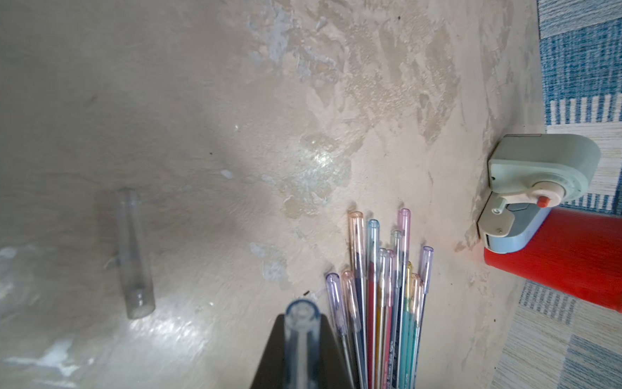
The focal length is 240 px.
| the spot at pixel [29, 335] camera range | 7.8cm |
| the capped pencils @ [380, 299] camera range | 20.0cm |
| depth separation the spot at pixel [366, 93] to the spot at pixel [385, 316] | 5.2cm |
| distance camera to the spot at pixel [204, 298] | 11.3cm |
| the spot at pixel [283, 264] camera distance | 13.9cm |
